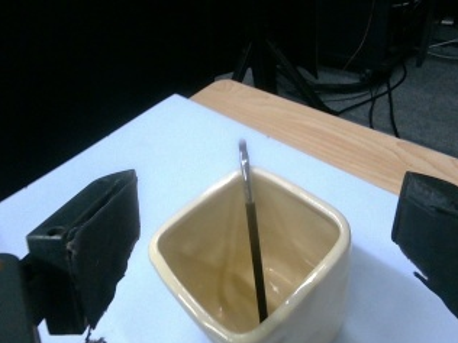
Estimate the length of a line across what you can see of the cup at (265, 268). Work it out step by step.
Actual span ~ 8.3 cm
Endpoints: (198, 324), (335, 210)
Span in pixels = sqrt((335 - 198)**2 + (324 - 210)**2) = 178 px
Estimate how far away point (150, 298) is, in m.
0.264
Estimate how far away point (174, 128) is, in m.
0.434
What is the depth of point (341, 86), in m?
1.487
